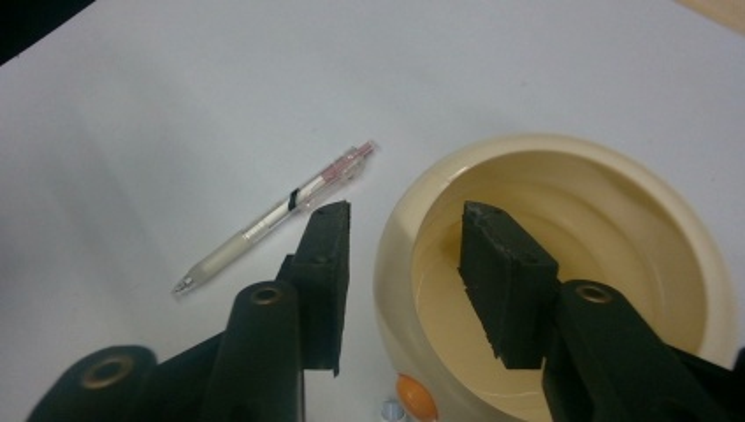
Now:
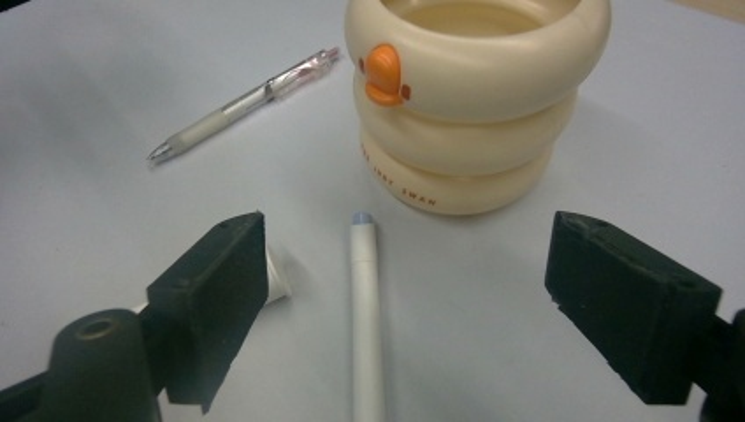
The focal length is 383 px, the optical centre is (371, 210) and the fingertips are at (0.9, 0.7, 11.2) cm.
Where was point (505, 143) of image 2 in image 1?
out of view
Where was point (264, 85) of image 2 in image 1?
[287, 199]
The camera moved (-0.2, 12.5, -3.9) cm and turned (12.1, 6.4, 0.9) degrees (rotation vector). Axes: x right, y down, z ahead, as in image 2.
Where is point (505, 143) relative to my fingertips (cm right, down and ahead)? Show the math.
Match in image 1: out of view, so can't triangulate
Depth ≈ 15.0 cm
Right of the camera = (x - centre x) * depth / focal length = (505 - 371) * 15.0 / 383 = 5.2 cm
Down from the camera = (y - centre y) * depth / focal length = (143 - 210) * 15.0 / 383 = -2.6 cm
Offset = (right, down, depth) - fingertips = (5.2, -2.6, 15.0) - (0.9, 0.7, 11.2) = (4.3, -3.3, 3.8) cm
Between the fingers? no
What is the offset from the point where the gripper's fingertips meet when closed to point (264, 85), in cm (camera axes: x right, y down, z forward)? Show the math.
Match in image 1: (287, 199)
Lens distortion: small
Without the rotation = (287, 199) rotated by (-12.1, -6.4, -0.9) degrees = (239, 283)
Parallax in y = 283 - 85 = 198 px
Pixels from centre = 283 - 210 = 73 px
Depth = (focal length * move down - pixels from centre * move ahead) / parallax = (383 * 12.5 - 73 * (-3.9)) / 198 = (4787.5 - (-284.7)) / 198 = 5072.2 / 198 = 25.6 cm
Right of the camera = (x - centre x) * depth / focal length = (264 - 371) * 25.6 / 383 = -7.2 cm
Down from the camera = (y - centre y) * depth / focal length = (85 - 210) * 25.6 / 383 = -8.4 cm
Offset = (right, down, depth) - fingertips = (-7.2, -8.4, 25.6) - (0.9, 0.7, 11.2) = (-8.1, -9.1, 14.4) cm
Between the fingers? no
